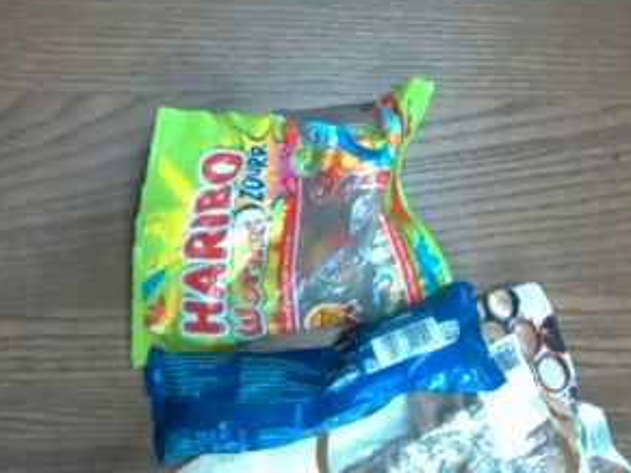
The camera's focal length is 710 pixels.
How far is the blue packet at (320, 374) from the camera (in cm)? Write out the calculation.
Physical span ≈ 17.7 cm
Edges: (153, 411), (482, 340)
Span in pixels = sqrt((482 - 153)^2 + (411 - 340)^2) = 337 px
Distance = focal length * physical span / span in pixels = 710 * 17.7 / 337 = 37.3 cm
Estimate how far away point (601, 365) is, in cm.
43.1
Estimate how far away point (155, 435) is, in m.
0.367
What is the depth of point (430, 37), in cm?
44.0
